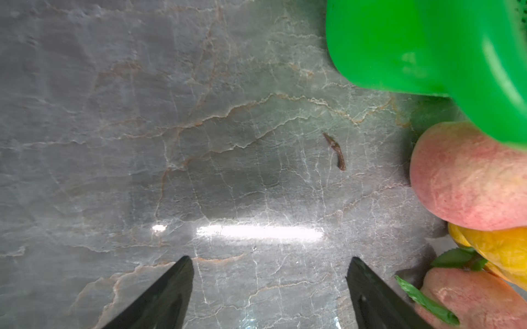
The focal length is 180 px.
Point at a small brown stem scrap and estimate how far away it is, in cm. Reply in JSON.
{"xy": [333, 144], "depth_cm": 13.6}
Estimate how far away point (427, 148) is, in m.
0.133
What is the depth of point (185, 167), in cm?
11.5
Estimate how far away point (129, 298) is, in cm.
12.0
